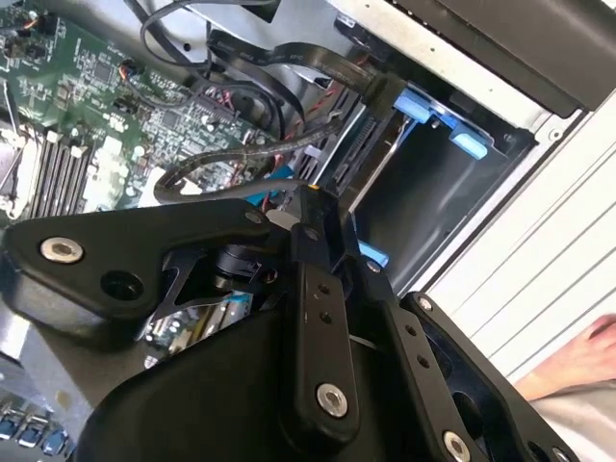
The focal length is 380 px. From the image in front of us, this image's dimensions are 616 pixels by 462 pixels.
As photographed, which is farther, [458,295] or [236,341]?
[458,295]

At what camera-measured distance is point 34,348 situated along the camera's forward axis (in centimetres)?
6.7

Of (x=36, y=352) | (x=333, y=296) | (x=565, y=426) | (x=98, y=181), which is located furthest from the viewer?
(x=565, y=426)

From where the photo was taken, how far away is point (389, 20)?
13.5 centimetres

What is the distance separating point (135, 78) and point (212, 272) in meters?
0.249

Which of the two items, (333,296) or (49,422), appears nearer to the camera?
(333,296)

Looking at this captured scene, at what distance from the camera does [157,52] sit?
294mm

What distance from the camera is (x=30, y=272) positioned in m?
0.064

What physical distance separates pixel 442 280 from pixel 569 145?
6.41 inches

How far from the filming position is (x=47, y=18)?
0.899 ft

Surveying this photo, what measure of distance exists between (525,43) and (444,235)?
0.091m

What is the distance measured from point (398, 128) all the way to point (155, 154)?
0.744ft

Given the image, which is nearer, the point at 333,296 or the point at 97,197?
the point at 333,296

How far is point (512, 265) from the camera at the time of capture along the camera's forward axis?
1.211 feet

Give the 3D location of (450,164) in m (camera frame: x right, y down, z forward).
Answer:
(0.084, -0.038, 0.222)

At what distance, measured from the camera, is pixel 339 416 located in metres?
0.064

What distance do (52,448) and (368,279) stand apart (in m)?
0.375

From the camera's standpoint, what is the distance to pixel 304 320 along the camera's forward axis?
81mm

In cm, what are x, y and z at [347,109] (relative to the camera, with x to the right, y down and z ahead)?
(2.2, -6.3, 20.0)

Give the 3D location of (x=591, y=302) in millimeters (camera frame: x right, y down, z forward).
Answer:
(293, 75, 387)

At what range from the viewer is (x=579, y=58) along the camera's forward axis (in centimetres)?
13.7

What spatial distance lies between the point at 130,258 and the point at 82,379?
2.4 centimetres

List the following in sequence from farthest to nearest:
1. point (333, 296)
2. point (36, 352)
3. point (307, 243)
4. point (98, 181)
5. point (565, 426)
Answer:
point (565, 426), point (98, 181), point (307, 243), point (333, 296), point (36, 352)
